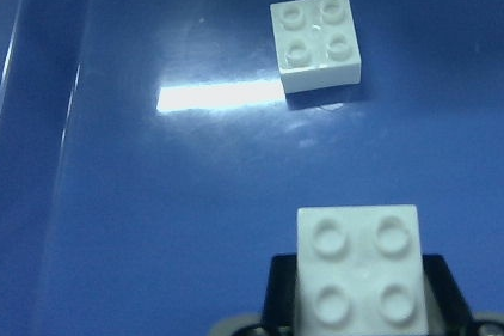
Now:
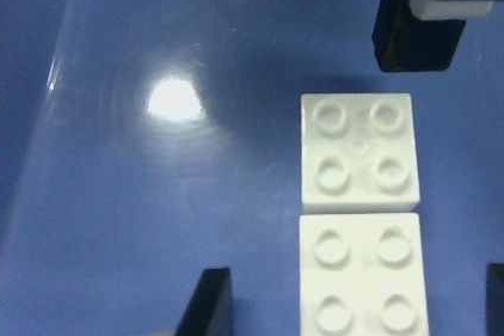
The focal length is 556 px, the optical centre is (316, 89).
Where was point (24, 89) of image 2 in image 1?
[73, 17]
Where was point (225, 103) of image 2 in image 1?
[219, 18]
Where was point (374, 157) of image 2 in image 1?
[326, 38]
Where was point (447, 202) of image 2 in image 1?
[385, 74]
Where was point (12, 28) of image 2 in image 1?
out of view
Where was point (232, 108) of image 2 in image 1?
[225, 21]
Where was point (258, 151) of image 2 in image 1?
[246, 49]
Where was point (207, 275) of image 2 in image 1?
on the gripper
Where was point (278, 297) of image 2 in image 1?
[267, 145]
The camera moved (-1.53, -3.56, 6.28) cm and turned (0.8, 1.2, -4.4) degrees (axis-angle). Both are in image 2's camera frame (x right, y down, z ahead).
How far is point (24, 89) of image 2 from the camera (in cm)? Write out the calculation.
Same point in image 1: (73, 17)
Lens distortion: small
Corrected for the turn = (73, 17) rotated by (-0.8, -1.2, 4.4) degrees = (66, 5)
Disparity in y = 5 - 89 = -84 px
Pixels from centre = 5 - 89 = -84 px
Depth = (focal length * move down - pixels from centre * move ahead) / disparity = (556 * (-3.56) - (-84) * 6.28) / (-84) = (-1979.36 - (-527.52)) / (-84) = -1451.84 / (-84) = 17.3 cm
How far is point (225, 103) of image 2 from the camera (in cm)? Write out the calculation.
Same point in image 1: (219, 18)
Lens distortion: small
Corrected for the turn = (219, 18) rotated by (-0.8, -1.2, 4.4) degrees = (213, 18)
Disparity in y = 18 - 103 = -85 px
Pixels from centre = 18 - 89 = -71 px
Depth = (focal length * move down - pixels from centre * move ahead) / disparity = (556 * (-3.56) - (-71) * 6.28) / (-85) = (-1979.36 - (-445.88)) / (-85) = -1533.48 / (-85) = 18.0 cm
